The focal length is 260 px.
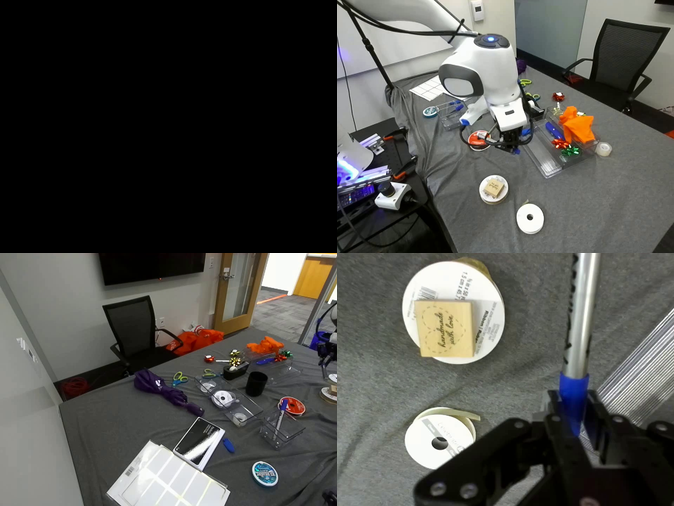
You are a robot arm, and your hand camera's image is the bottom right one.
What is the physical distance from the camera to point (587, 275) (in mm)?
124

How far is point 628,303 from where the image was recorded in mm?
270

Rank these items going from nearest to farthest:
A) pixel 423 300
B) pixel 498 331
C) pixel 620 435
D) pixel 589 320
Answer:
pixel 620 435 < pixel 589 320 < pixel 423 300 < pixel 498 331

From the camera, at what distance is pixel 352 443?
344 mm

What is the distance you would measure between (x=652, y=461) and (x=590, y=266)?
3.63 inches

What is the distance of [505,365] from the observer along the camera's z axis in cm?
30.2

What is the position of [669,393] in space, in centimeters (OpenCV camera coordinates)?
(20.8, 1.8, 31.0)

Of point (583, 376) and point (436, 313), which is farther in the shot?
point (436, 313)

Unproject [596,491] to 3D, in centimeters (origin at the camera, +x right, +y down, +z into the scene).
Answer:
(2.6, 3.2, 7.2)

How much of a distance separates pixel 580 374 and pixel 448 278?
0.166 m

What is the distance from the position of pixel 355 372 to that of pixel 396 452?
117 mm

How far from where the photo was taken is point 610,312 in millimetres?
275

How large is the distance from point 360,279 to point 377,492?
282mm

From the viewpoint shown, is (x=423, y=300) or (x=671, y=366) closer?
(x=423, y=300)

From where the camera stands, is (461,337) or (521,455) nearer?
(521,455)

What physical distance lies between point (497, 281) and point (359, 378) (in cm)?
19.2

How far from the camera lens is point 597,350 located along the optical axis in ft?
0.962

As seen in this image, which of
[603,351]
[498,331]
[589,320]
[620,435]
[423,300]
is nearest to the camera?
[620,435]

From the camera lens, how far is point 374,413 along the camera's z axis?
326 millimetres

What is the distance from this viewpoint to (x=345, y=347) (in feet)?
0.969

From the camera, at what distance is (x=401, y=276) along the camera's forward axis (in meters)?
0.265

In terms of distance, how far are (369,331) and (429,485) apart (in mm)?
250

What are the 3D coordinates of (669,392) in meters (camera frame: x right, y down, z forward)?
(0.207, 0.016, 0.309)
